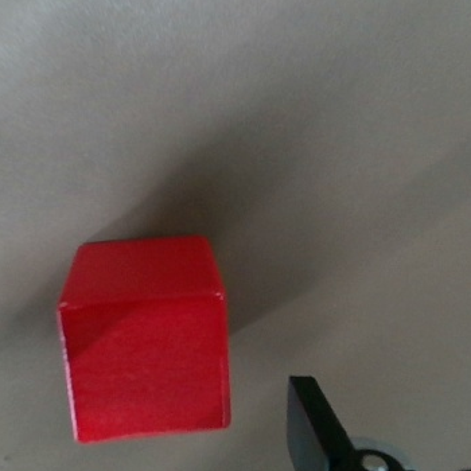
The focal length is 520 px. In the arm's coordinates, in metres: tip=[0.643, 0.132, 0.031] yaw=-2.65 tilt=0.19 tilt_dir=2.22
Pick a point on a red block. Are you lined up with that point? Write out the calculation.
Red block: at (144, 357)
Where the gripper would land: (135, 388)
Gap right in the image ≈ 0.003 m
Gap up in the image ≈ 0.023 m
Image right, in the arm's axes = (cos(yaw), sin(yaw)) = (cos(-2.65), sin(-2.65)) = (-0.882, -0.472)
Image up, in the arm's axes = (-sin(yaw), cos(yaw)) = (0.472, -0.882)
Move = gap right · image right + gap up · image up = 0.003 · (-0.882, -0.472) + 0.023 · (0.472, -0.882) = (0.008, -0.022) m
New position = tip + move = (0.643, 0.132) + (0.008, -0.022) = (0.651, 0.110) m
Distance to move = √(0.008² + (-0.022)²) = 0.023 m
Lined up (within 0.02 m)? 0.023 ≥ 0.02, so no
